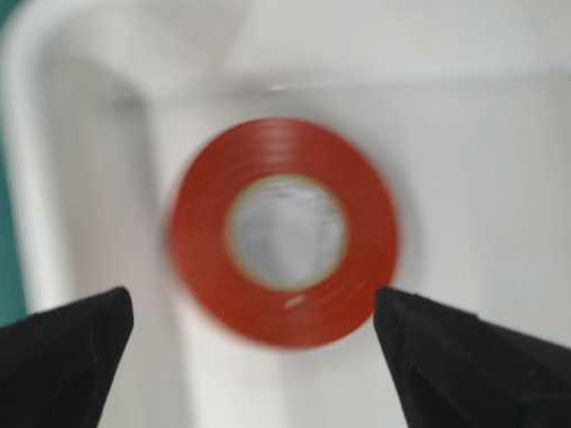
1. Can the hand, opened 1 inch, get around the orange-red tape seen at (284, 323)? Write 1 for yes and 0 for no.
0
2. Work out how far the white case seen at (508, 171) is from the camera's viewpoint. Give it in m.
Roughly 0.259 metres.
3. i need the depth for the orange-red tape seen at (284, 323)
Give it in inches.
Roughly 8.9 inches.
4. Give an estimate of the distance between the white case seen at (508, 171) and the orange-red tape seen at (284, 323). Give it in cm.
Roughly 10.1 centimetres.
